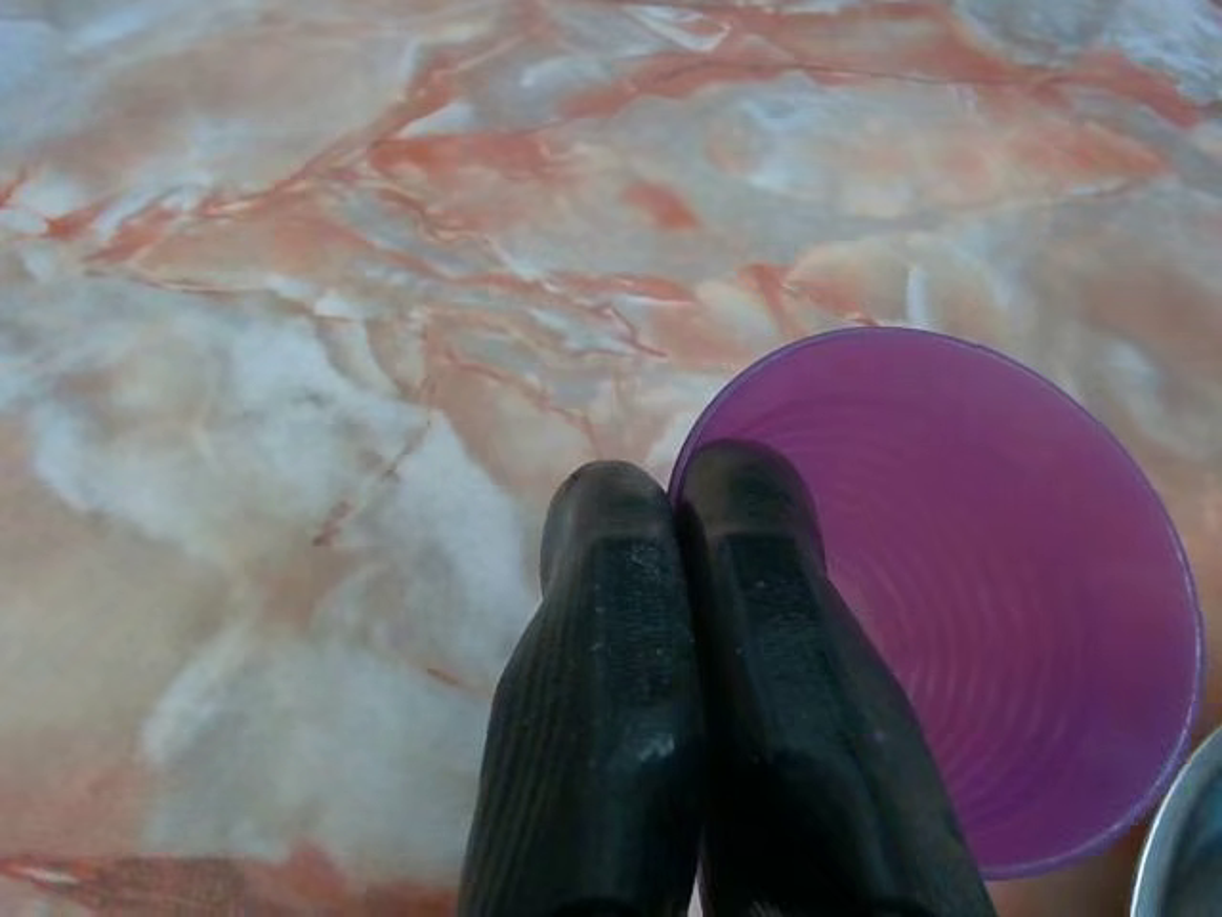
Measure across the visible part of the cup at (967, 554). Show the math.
Real span ≈ 7.4 cm
Endpoints: (795, 342), (1159, 792)
Span in pixels = √((1159 − 795)² + (792 − 342)²) = 579 px
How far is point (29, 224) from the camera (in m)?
0.222
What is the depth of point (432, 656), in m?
0.174
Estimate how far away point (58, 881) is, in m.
0.142
